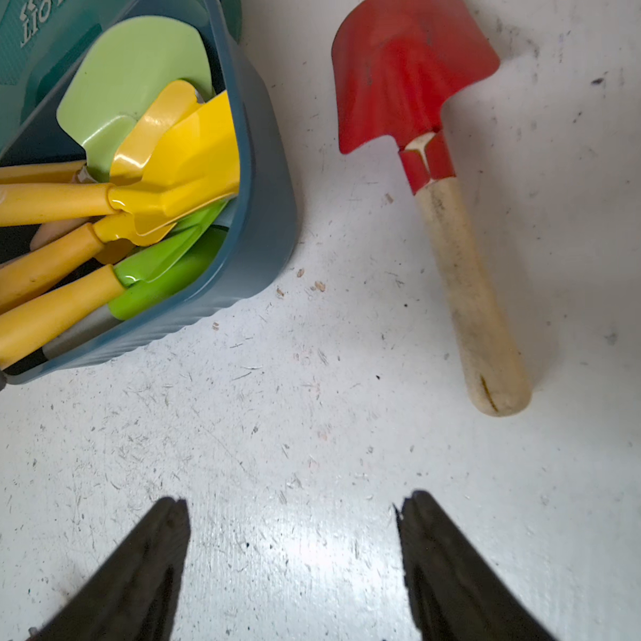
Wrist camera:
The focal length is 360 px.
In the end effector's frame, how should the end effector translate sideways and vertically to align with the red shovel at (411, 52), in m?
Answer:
To center the red shovel at (411, 52) on the tool axis, the gripper moves 0.053 meters to the right and 0.113 meters up.
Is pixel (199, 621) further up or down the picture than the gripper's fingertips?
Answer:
Pixel (199, 621) is further down in the picture.
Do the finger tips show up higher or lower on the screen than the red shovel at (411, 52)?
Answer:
In the shot, the finger tips appear lower than the red shovel at (411, 52).
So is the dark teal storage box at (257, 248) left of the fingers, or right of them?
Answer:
Going by the photo, left.
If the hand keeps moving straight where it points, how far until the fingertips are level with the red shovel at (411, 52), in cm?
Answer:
Roughly 12.5 centimeters ahead of the tips.
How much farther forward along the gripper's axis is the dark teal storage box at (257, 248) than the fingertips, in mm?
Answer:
98 millimeters or so.
